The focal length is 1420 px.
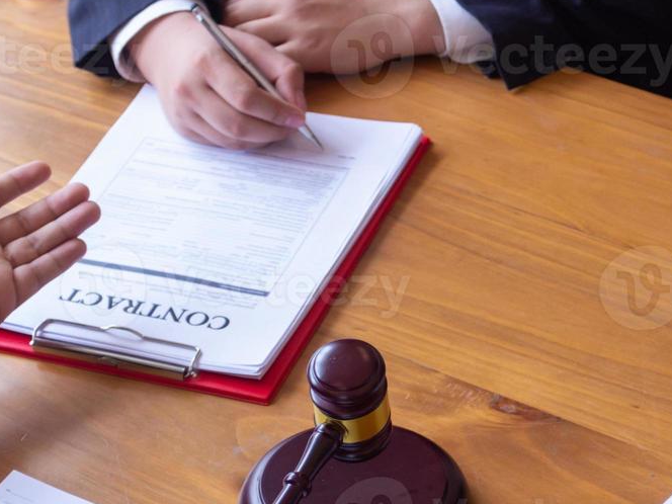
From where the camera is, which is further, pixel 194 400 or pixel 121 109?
pixel 121 109

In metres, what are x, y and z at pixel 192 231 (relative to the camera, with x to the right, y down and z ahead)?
(-0.12, -0.02, 1.19)

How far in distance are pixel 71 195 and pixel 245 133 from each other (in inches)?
6.9

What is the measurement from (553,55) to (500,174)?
19cm

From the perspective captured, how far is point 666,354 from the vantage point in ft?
3.43

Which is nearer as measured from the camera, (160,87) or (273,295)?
(273,295)

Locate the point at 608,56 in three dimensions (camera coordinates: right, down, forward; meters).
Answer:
(0.28, -0.20, 1.45)

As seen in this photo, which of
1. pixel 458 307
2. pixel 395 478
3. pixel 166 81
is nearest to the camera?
pixel 395 478

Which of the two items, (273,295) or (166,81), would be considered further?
(166,81)

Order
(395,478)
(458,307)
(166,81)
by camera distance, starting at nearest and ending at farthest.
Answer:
(395,478) < (458,307) < (166,81)

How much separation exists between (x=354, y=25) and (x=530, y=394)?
1.62 feet

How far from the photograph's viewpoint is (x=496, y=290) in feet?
3.65

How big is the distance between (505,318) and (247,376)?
20 centimetres

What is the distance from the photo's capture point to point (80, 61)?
4.55 feet

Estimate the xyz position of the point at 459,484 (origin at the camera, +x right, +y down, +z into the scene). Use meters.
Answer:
(0.08, 0.16, 0.94)

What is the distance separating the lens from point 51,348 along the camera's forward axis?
110 centimetres

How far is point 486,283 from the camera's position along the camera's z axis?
1121mm

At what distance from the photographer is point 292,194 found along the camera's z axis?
122 centimetres

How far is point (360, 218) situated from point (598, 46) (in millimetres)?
390

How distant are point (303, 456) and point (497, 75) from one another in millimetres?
560

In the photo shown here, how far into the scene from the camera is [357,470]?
941mm

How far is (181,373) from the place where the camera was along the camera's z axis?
1059 mm

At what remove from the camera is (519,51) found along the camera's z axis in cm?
135
